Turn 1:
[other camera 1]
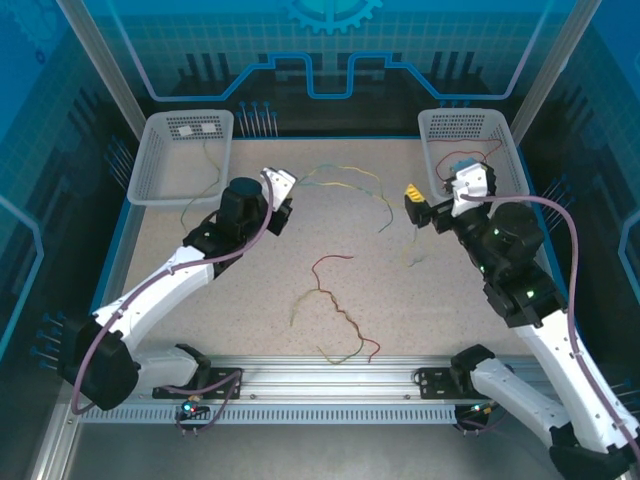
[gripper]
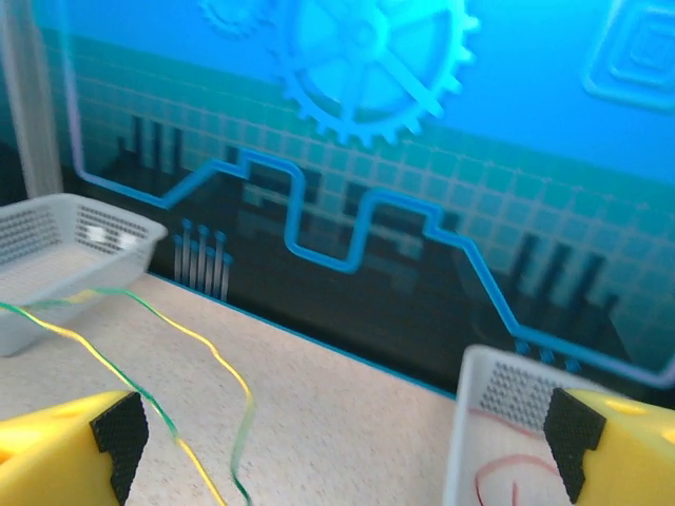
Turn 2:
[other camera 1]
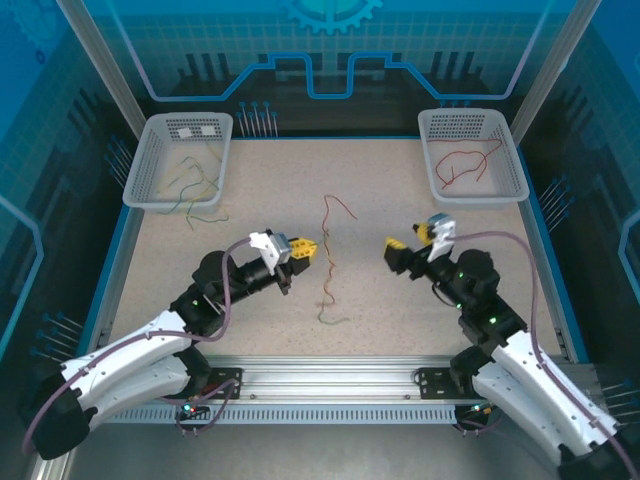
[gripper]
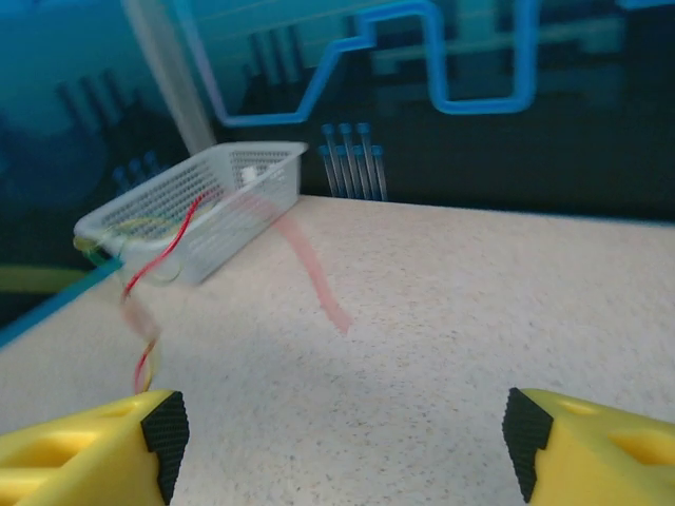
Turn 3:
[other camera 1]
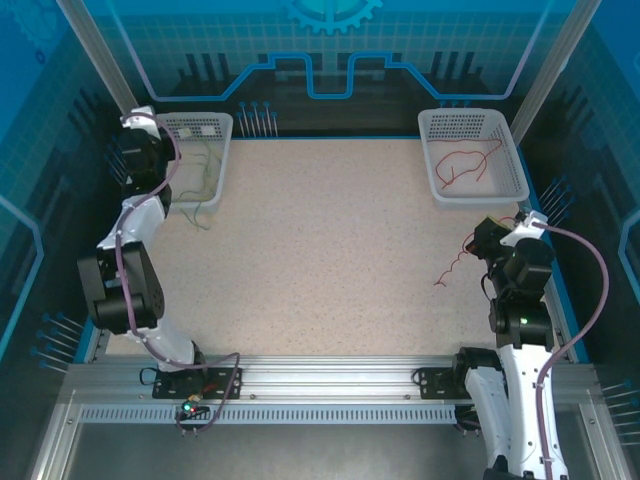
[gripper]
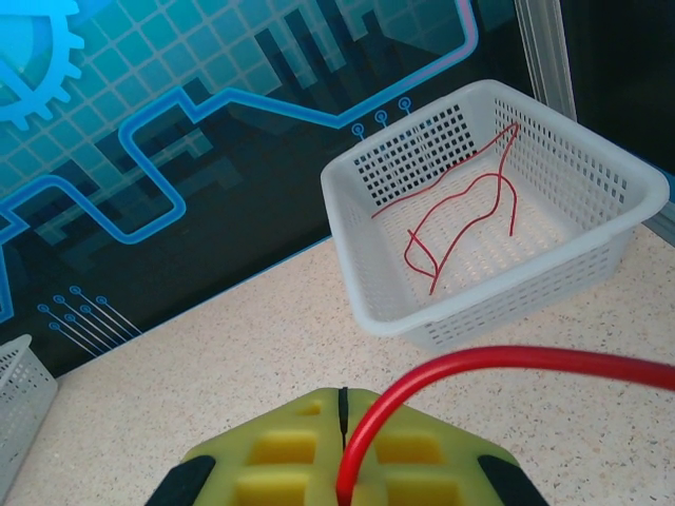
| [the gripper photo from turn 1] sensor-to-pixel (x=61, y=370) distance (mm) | 574 |
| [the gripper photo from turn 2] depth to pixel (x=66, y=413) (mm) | 468 |
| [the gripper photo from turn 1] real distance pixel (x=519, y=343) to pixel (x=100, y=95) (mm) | 819 |
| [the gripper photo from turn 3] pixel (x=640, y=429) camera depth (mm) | 293 |
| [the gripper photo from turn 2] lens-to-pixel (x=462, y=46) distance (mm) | 536 |
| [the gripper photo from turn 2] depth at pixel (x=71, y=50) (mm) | 696 |
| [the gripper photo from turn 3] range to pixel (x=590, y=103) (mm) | 529 |
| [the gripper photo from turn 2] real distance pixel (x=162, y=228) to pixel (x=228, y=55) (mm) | 343 |
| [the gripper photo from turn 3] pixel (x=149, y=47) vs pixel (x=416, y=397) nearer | pixel (x=416, y=397) |
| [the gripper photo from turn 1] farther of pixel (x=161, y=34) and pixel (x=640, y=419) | pixel (x=161, y=34) |
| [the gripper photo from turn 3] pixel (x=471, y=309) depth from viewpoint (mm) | 346 |
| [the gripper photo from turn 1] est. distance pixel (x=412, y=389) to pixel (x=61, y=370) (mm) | 522 |
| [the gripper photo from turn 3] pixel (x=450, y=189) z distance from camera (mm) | 579 |
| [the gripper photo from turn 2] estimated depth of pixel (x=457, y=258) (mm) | 542 |
